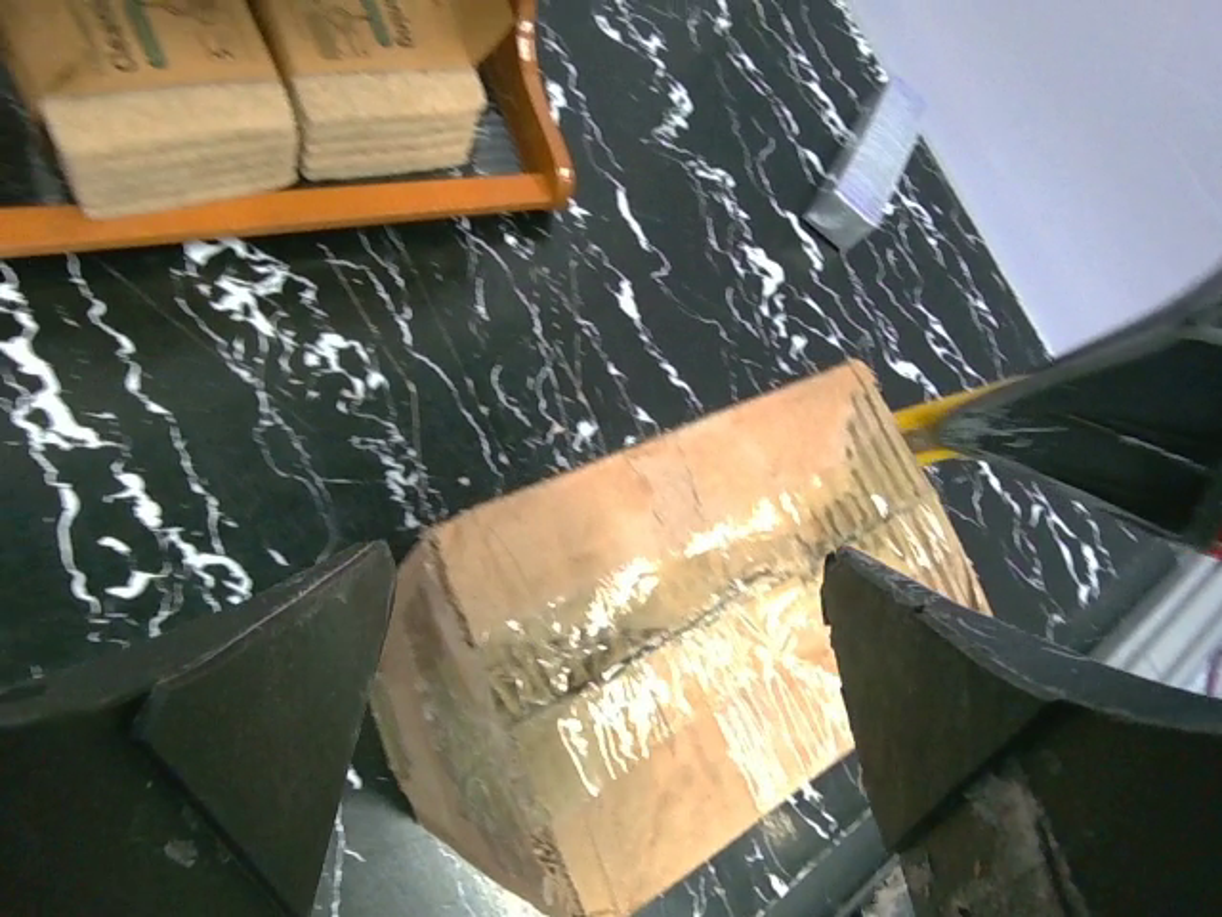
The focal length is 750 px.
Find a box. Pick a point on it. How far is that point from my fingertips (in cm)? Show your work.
Where the fingertips would meet: pixel (604, 562), depth ≈ 14.9 cm
Box: pixel (608, 686), depth ≈ 18.5 cm
Forward = object depth - fingertip depth = 18.5 - 14.9 = 3.6 cm
Right of the fingertips ≈ 0.1 cm
Down from the fingertips ≈ 3.6 cm
Straight-line distance = √(forward² + right² + down²) = √(3.6² + 0.1² + 3.6²) = 5.1 cm
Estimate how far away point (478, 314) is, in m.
0.45
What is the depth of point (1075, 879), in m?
0.07
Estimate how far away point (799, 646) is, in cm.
21.0
